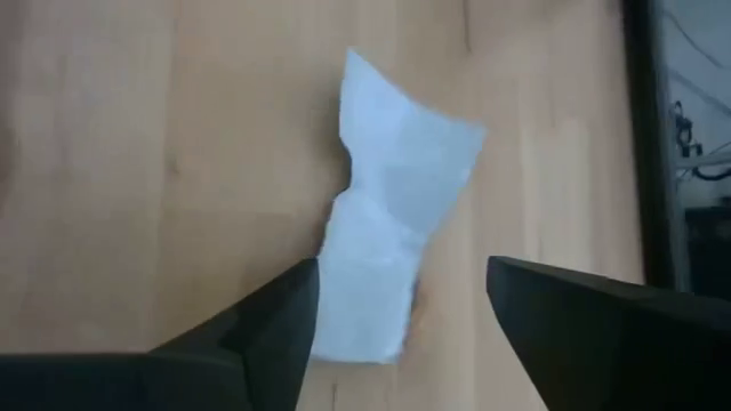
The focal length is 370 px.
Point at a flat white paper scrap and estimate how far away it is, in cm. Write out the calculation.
Location: (388, 257)
Endpoints: (378, 362), (414, 101)
Span in pixels = sqrt((414 - 378)^2 + (362 - 101)^2) = 263 px
Physical span: about 10.7 cm
Depth = focal length * physical span / span in pixels = 370 * 10.7 / 263 = 15.1 cm
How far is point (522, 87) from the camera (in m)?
0.219
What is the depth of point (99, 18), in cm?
10.8
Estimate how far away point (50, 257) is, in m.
0.096
